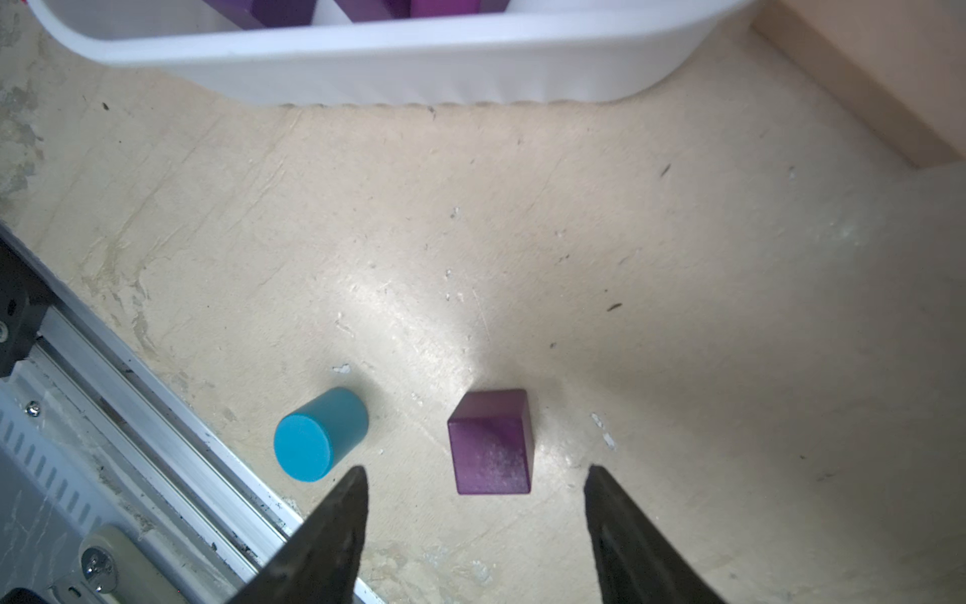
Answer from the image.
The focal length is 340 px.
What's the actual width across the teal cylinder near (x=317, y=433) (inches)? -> 1.1in, roughly.
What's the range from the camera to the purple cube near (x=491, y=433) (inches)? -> That's 5.1in.
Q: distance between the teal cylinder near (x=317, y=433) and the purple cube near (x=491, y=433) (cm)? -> Around 7.6cm, point to point.
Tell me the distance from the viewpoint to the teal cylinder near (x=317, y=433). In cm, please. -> Its depth is about 14.6cm.
